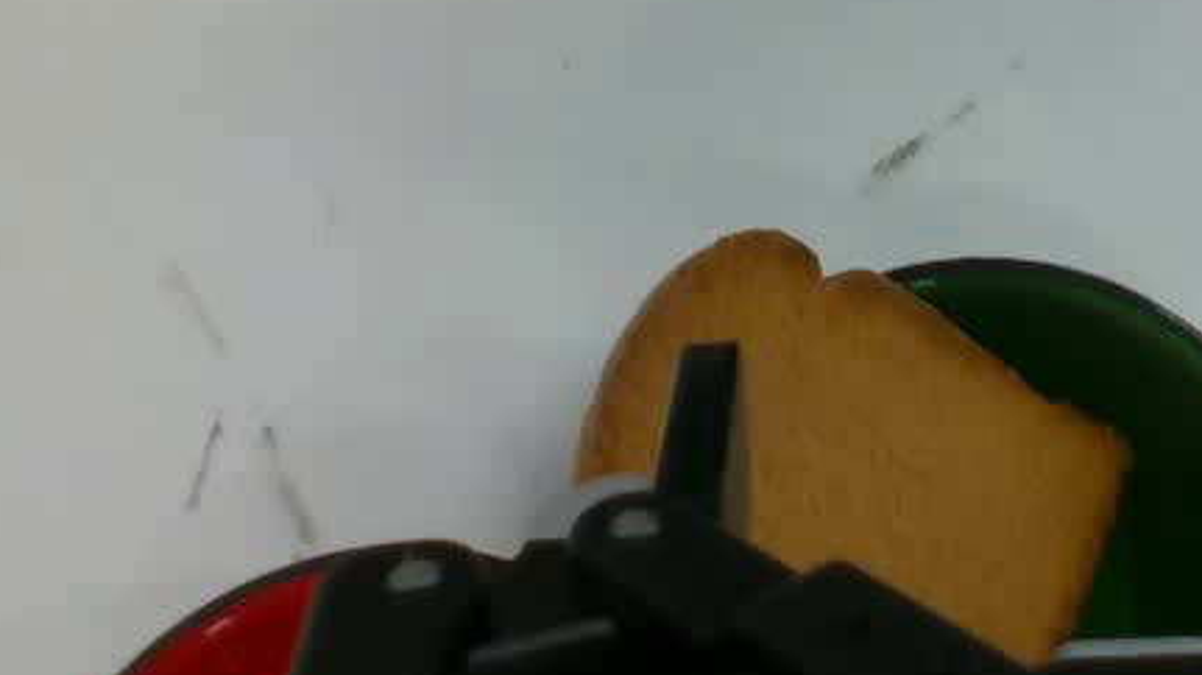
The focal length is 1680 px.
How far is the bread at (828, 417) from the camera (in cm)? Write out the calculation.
Real size: about 13.1 cm
Edges: (627, 331), (1106, 536)
Size in the image = sqrt((1106 - 627)^2 + (536 - 331)^2) = 521 px
Distance from the camera = focal length * real size / size in the image = 1680 * 13.1 / 521 = 42.2 cm
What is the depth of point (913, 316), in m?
0.43
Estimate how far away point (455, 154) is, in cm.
54.1
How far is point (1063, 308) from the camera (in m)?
0.43
